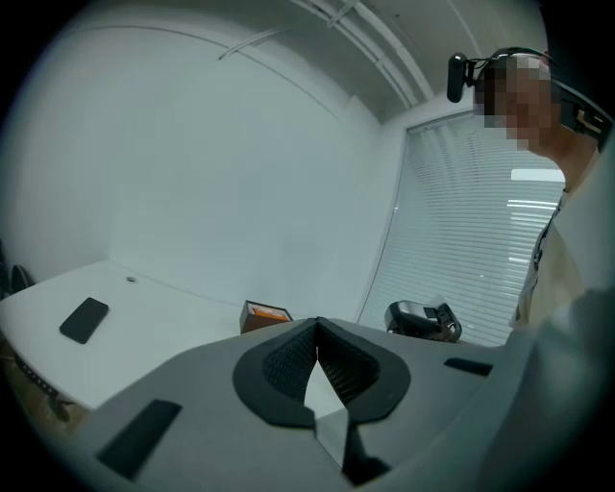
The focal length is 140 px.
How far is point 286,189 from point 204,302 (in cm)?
72.5

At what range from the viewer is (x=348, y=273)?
940 mm

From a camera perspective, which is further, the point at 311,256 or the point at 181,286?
the point at 311,256

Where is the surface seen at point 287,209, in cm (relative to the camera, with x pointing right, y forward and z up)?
(-12.8, 78.9, 20.3)

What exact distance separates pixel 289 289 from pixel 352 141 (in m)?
1.18

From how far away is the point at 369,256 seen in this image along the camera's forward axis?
855 millimetres

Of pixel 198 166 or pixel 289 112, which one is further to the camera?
pixel 289 112

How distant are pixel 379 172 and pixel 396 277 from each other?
81.0 cm

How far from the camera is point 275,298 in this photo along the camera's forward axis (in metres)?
0.80

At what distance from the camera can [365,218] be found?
0.99 meters

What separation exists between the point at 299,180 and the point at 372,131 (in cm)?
98.7

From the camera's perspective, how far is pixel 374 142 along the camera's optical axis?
110.6cm

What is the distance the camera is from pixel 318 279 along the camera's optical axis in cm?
92.8

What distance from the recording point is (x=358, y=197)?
1043mm

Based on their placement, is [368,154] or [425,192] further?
[368,154]

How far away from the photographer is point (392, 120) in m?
1.06

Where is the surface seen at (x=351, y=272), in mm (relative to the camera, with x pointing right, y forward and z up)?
(264, 926, -171)

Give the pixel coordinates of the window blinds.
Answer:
[471, 222]
